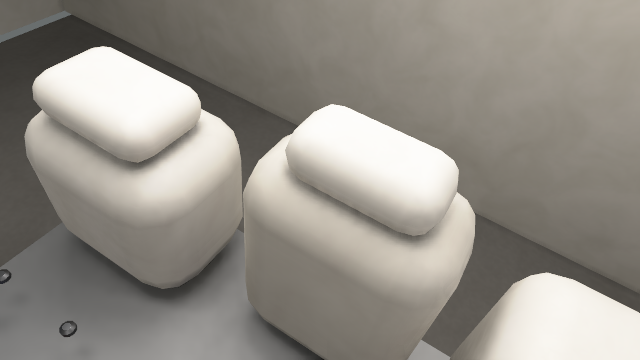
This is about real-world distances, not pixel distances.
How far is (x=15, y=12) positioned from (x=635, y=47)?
5383 mm

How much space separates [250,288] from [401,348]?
598 millimetres

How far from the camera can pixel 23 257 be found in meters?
1.92

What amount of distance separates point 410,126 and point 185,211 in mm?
2238

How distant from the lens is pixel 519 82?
270.7cm

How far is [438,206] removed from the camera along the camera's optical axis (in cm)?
108.0

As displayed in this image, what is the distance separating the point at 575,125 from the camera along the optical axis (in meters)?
2.68

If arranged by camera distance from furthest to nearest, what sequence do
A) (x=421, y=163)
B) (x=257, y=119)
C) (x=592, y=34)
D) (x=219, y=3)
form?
(x=257, y=119)
(x=219, y=3)
(x=592, y=34)
(x=421, y=163)

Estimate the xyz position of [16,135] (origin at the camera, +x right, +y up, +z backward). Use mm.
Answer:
(-2473, 363, -3529)

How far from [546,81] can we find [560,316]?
1901 millimetres

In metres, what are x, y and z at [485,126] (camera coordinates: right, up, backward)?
(1.150, 0.372, -3.010)

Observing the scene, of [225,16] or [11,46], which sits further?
[11,46]

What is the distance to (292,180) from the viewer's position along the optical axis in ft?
4.08

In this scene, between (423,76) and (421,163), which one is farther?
(423,76)

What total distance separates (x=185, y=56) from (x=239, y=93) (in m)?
0.68

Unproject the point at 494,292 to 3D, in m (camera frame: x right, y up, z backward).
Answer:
(1.220, -0.786, -3.028)

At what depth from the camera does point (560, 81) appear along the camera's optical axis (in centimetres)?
257.7

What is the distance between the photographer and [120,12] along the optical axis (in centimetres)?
439.2

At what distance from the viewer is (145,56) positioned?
4485 mm

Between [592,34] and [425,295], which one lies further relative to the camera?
[592,34]

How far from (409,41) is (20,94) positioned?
341.9cm

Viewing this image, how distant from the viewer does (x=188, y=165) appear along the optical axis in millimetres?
1498

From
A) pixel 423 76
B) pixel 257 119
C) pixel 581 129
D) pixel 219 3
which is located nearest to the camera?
pixel 581 129
